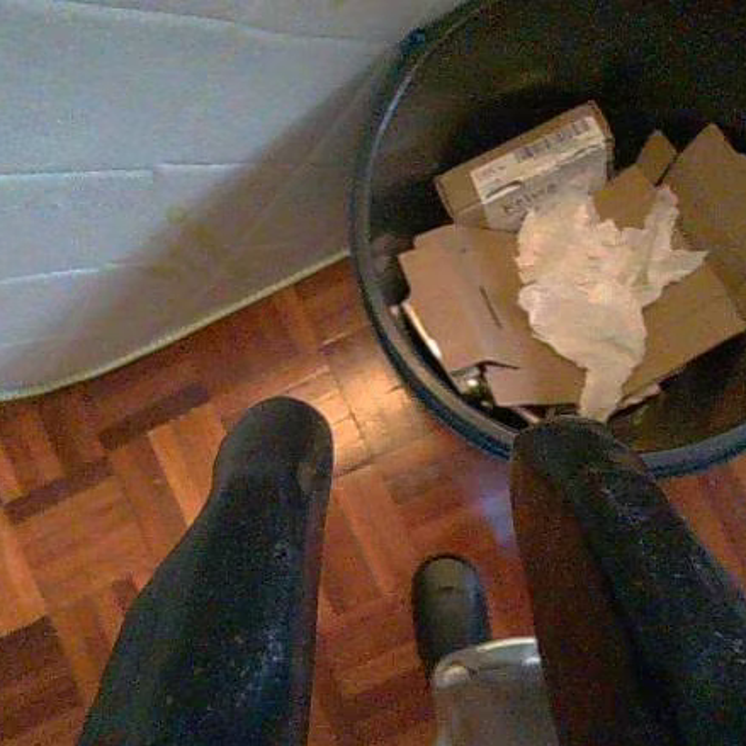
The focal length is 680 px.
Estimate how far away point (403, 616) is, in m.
0.643
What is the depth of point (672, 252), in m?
0.474
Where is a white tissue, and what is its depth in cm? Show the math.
Pixel: (592, 272)
Edges: (519, 239), (640, 310)
Apparent size = sqrt((640 - 519)^2 + (310 - 239)^2) = 140 px
Real size: about 10.1 cm
Depth = focal length * real size / apparent size = 680 * 10.1 / 140 = 49.1 cm
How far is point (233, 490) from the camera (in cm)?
7.3
